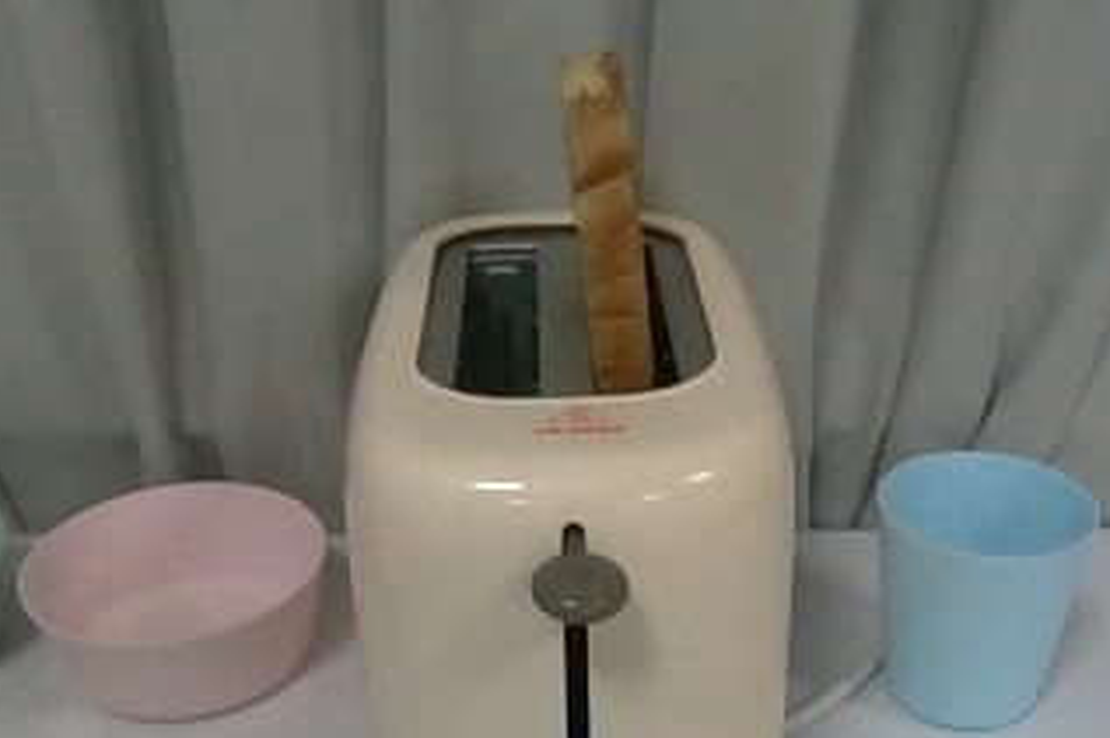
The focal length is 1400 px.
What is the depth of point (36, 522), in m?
0.627
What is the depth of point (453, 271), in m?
0.484
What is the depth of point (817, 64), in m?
0.478
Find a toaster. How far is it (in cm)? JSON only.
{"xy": [569, 554], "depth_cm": 35.0}
